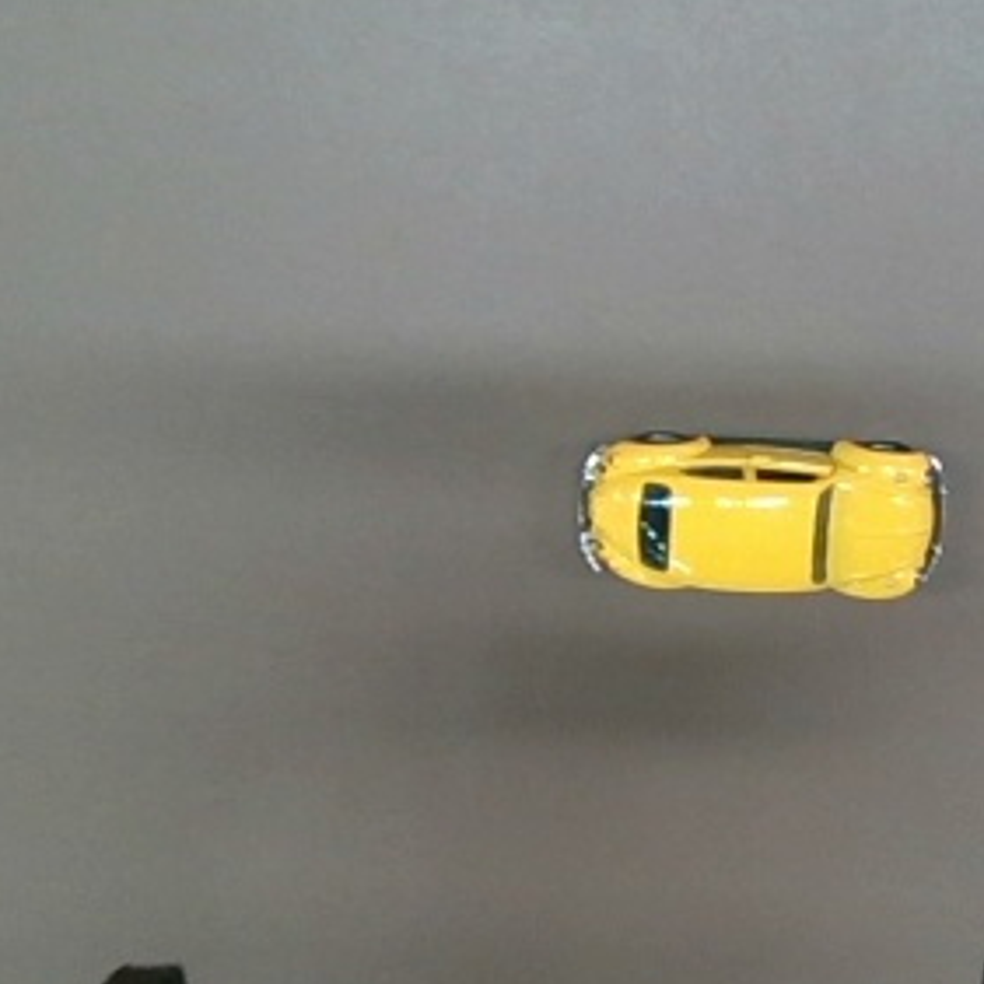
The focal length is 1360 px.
Operator: Tell me how wide the yellow beetle car at (744, 516) is. I need it in m.
Robot: The yellow beetle car at (744, 516): about 0.045 m.
Operator: the depth at the yellow beetle car at (744, 516) in m?
Robot: Maybe 0.397 m.
Operator: What is the longest measurement of the yellow beetle car at (744, 516) in m?
Robot: Around 0.110 m long.
